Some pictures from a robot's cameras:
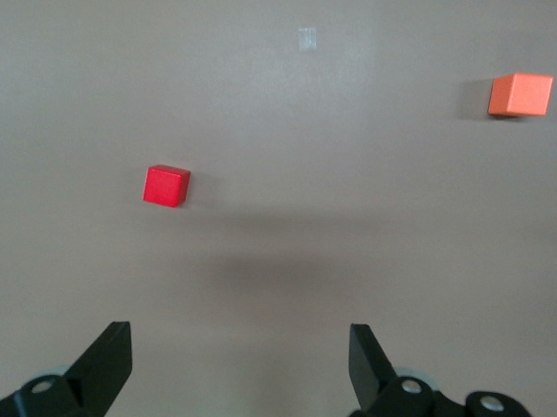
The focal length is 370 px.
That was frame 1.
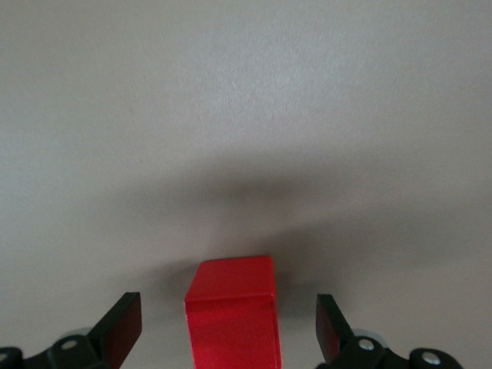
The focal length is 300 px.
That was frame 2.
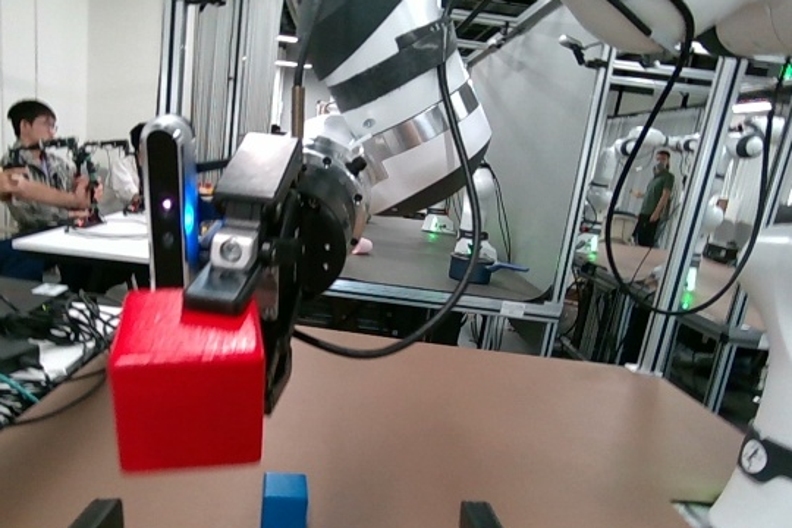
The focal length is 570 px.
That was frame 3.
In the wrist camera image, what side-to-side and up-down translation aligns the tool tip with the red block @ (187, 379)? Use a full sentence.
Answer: Lining up the fingers on the red block @ (187, 379) means moving them 5.3 centimeters to the left and 1.8 centimeters up.
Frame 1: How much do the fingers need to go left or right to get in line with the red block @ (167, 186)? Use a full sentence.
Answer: For the fingers to line up with the red block @ (167, 186), the hand should shift 12.5 centimeters to the left.
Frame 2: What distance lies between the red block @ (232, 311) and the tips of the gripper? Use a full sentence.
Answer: Measured at the fingertips, my distance to the red block @ (232, 311) is 1.8 centimeters.
